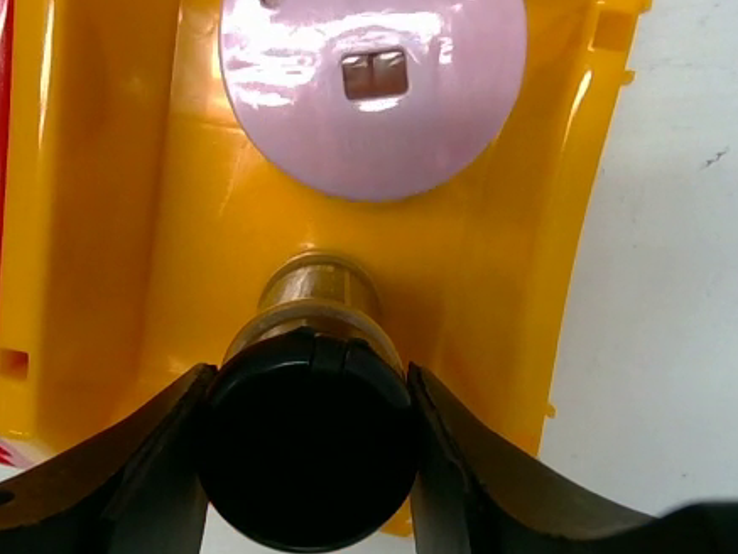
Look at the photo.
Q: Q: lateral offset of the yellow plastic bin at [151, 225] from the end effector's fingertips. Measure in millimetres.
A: 54 millimetres to the left
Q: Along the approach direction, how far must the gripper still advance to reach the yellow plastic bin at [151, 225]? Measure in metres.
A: 0.070 metres
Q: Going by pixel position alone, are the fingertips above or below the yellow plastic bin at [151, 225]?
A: below
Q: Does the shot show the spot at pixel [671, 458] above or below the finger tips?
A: below
